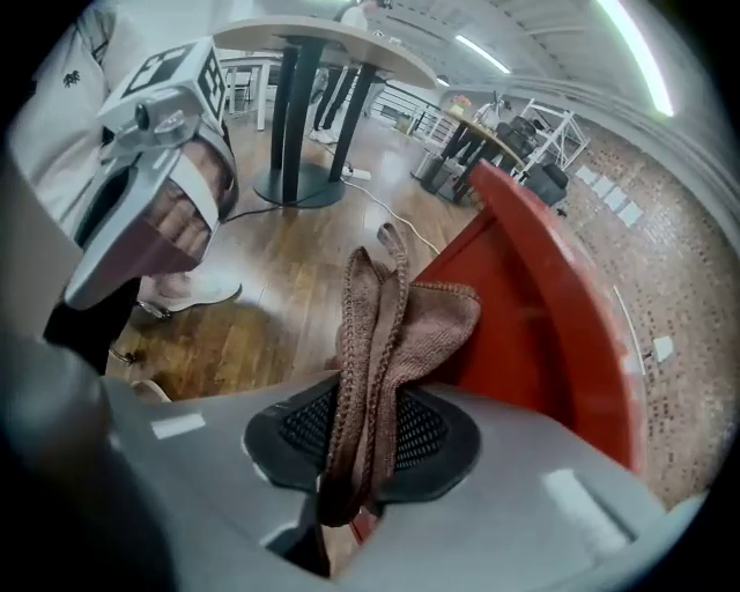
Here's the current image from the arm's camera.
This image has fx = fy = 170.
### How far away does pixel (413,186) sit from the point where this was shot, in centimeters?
I'd estimate 134.4 centimeters.

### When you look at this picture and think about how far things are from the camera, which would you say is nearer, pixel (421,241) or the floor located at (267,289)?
It's the floor located at (267,289).

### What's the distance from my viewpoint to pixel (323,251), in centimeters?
68.1 centimeters or so.

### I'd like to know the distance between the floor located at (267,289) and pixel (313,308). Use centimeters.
About 16.8 centimeters.

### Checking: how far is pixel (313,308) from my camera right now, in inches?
The depth is 22.0 inches.

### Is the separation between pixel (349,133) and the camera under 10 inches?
no

